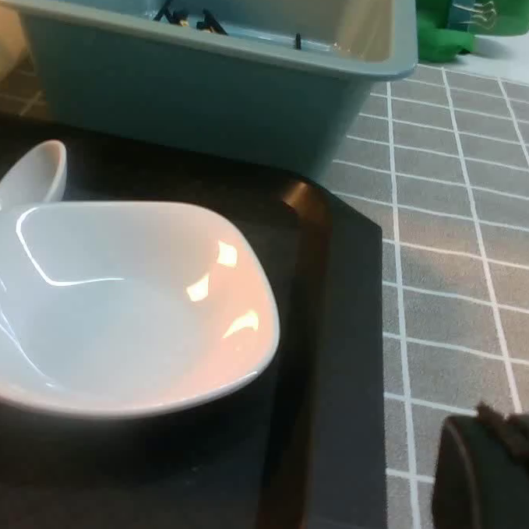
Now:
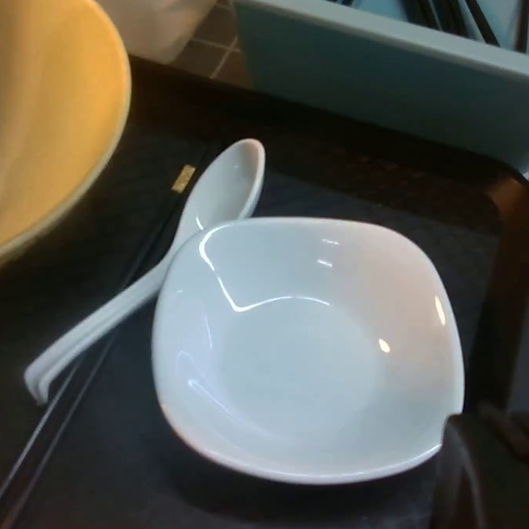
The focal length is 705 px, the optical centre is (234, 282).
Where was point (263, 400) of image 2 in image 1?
[79, 368]
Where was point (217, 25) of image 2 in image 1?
[19, 84]
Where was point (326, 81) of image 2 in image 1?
[126, 101]
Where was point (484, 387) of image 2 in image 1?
[304, 333]
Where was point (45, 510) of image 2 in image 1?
out of view
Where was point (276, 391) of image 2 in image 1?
[92, 360]
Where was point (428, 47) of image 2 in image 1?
[213, 42]
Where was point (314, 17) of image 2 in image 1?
[106, 22]
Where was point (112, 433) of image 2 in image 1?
out of view
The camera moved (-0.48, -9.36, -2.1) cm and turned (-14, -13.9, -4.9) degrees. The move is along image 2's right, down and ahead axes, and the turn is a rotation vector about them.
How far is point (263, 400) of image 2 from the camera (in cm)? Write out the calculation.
Match in image 1: (79, 368)
Lens distortion: small
Corrected for the turn = (79, 368) rotated by (14, 13.9, 4.9) degrees = (254, 188)
Disparity in y = 188 − 400 = -212 px
Pixels from centre = 188 − 282 = -94 px
Depth = (focal length × move down − pixels from centre × move ahead) ÷ disparity = (705 × (-9.36) − (-94) × (-2.1)) ÷ (-212) = (-6598.8 − 197.4) ÷ (-212) = -6796.2 ÷ (-212) = 32.1 cm
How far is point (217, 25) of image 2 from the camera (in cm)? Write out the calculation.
Match in image 1: (19, 84)
Lens distortion: small
Corrected for the turn = (19, 84) rotated by (14, 13.9, 4.9) degrees = (210, -119)
Disparity in y = -119 − 25 = -144 px
Pixels from centre = -119 − 282 = -401 px
Depth = (focal length × move down − pixels from centre × move ahead) ÷ disparity = (705 × (-9.36) − (-401) × (-2.1)) ÷ (-144) = (-6598.8 − 842.1) ÷ (-144) = -7440.9 ÷ (-144) = 51.7 cm
